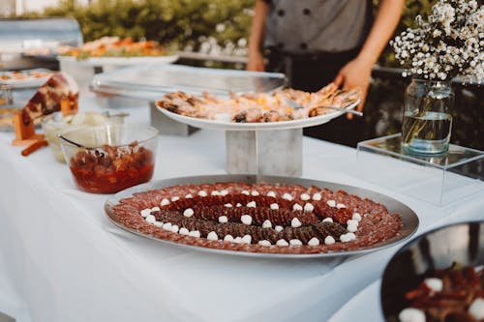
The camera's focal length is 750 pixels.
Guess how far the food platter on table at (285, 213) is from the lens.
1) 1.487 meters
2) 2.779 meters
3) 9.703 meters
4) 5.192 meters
1)
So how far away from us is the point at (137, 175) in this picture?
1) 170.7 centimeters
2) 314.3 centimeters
1)
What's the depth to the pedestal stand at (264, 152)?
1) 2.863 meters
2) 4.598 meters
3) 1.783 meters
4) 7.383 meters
3)
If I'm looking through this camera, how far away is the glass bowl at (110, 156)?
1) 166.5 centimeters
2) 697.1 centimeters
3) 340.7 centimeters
1)
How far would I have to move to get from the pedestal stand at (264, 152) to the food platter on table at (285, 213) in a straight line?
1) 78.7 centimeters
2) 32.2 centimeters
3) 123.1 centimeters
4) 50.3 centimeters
2)
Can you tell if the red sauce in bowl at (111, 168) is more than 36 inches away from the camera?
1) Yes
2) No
1)
